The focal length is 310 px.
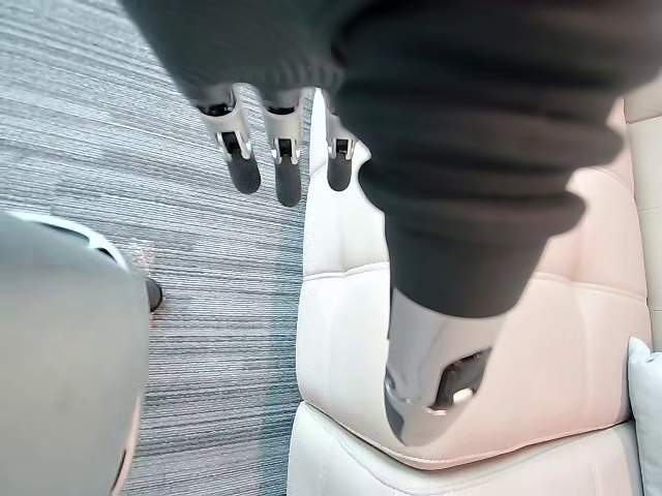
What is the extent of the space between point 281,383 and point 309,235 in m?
0.307

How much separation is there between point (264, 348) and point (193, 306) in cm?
15.8

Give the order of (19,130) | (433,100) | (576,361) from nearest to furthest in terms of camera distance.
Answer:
(433,100) → (576,361) → (19,130)

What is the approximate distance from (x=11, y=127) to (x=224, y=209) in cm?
33.0

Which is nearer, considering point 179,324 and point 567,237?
point 567,237

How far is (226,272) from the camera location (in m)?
0.607

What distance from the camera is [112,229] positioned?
52.5cm

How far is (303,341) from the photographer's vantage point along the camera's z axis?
575 mm

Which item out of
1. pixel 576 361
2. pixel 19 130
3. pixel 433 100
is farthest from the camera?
pixel 19 130

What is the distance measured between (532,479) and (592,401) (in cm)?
13.3

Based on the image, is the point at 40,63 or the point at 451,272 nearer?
the point at 451,272

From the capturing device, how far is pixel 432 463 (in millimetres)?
308

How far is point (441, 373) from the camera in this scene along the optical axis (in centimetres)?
7.4

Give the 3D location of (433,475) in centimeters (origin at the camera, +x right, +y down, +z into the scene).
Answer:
(9.4, 22.0, 31.3)

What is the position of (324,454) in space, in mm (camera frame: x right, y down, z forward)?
(-22, 281, 444)

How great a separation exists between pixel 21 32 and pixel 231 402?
0.716m

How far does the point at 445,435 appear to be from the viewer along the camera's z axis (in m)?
0.303

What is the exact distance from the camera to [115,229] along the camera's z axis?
20.75 inches

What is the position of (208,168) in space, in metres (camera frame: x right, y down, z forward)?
(-0.256, -0.170, 0.612)

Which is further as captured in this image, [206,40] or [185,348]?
[185,348]

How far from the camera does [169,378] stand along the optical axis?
1.788ft

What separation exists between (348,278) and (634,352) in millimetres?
425

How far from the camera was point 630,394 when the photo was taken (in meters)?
0.440
